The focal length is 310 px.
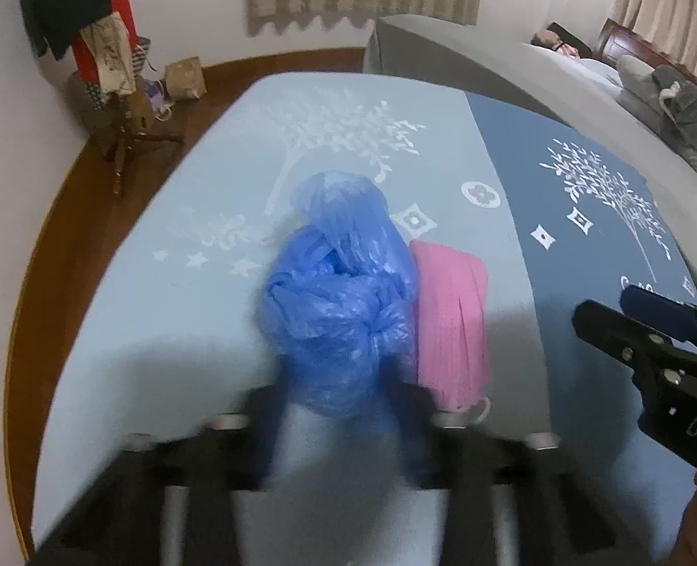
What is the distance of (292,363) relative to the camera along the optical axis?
0.12 meters

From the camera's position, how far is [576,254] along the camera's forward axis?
194 mm

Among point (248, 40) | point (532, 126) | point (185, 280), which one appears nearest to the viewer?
point (185, 280)

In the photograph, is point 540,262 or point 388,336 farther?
point 540,262

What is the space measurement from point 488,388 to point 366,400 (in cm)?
6.6

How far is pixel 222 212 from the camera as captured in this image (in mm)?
194

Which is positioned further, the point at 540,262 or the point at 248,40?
the point at 248,40

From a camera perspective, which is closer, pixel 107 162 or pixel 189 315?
pixel 189 315

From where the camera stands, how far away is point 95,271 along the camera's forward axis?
2.499 ft

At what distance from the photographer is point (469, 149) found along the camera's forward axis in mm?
257

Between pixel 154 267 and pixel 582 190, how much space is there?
37.9 cm

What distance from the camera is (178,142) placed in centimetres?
115.6

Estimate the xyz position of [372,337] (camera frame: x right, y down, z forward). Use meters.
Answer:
(0.009, 0.021, 0.119)

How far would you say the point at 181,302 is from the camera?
0.15 m

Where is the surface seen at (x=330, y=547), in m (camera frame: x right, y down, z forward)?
(-0.006, 0.109, 0.094)

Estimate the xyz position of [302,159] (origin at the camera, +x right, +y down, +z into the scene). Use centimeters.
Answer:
(-3.5, -9.6, 23.0)

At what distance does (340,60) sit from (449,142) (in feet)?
6.33

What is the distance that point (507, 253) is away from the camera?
0.19 meters

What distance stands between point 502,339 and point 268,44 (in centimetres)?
206.0

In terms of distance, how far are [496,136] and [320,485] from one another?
33.8 cm

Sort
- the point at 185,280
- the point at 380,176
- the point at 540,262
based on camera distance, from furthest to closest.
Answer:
the point at 380,176 > the point at 540,262 > the point at 185,280

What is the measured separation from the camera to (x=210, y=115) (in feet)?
4.39

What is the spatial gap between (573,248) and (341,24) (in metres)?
2.05
